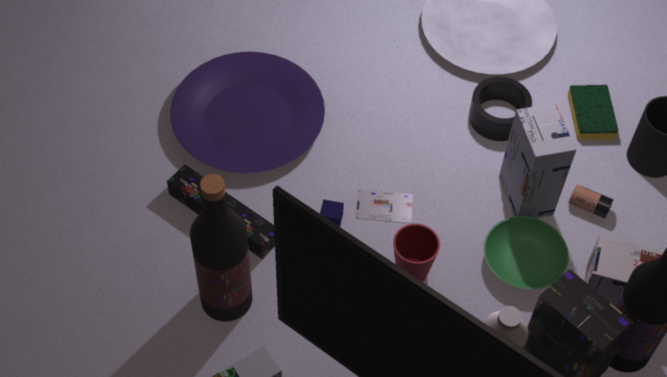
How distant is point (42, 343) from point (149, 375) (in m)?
0.164

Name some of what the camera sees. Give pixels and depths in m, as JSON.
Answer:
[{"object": "cup", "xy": [416, 249], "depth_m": 1.619}, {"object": "bowl", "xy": [525, 252], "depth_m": 1.645}]

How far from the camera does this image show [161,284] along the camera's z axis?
1.605 meters

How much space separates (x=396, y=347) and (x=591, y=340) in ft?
0.933

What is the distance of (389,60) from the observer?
6.100 ft

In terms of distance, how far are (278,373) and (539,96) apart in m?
0.672

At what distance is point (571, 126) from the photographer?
178.7 centimetres

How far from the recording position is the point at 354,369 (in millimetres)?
1417

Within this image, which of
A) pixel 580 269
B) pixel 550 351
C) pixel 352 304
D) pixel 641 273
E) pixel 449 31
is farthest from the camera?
pixel 449 31

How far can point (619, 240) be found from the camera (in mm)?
1574

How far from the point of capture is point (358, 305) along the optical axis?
1.271m

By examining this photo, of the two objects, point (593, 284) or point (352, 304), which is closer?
point (352, 304)

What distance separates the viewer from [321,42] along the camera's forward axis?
1.879 metres

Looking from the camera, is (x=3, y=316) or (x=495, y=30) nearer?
(x=3, y=316)

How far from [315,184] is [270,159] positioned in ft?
0.266

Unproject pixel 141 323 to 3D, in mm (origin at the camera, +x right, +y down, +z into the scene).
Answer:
(-279, 195, 1569)

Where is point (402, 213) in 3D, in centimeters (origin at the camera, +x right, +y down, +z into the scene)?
(10.7, 3.9, 168.4)

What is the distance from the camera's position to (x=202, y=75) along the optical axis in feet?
5.927
